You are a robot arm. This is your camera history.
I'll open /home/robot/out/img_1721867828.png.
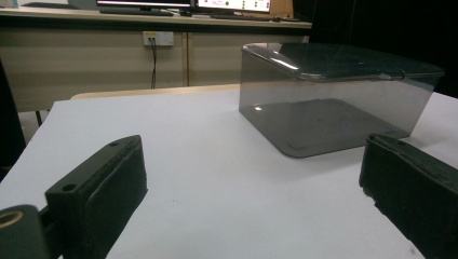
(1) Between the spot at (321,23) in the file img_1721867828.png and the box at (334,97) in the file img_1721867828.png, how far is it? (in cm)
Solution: 131.4 cm.
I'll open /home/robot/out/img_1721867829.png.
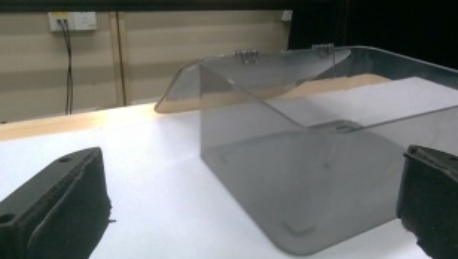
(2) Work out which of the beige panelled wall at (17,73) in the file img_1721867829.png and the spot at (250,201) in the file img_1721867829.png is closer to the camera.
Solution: The spot at (250,201) in the file img_1721867829.png.
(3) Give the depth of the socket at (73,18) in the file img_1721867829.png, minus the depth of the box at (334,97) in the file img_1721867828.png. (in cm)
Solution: 98.4 cm.
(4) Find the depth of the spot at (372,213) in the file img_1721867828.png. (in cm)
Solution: 20.6 cm.
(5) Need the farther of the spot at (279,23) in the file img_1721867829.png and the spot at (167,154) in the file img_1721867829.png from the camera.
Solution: The spot at (279,23) in the file img_1721867829.png.
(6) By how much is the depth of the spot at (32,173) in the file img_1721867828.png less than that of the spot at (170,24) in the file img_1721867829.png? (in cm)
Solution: 125.0 cm.
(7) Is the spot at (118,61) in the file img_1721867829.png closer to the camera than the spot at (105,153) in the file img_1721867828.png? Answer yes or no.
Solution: No.
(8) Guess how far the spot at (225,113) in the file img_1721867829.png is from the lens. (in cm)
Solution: 25.9 cm.
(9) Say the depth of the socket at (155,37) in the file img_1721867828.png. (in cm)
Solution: 133.2 cm.
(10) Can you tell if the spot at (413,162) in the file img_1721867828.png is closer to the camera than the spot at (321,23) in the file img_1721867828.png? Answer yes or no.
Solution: Yes.
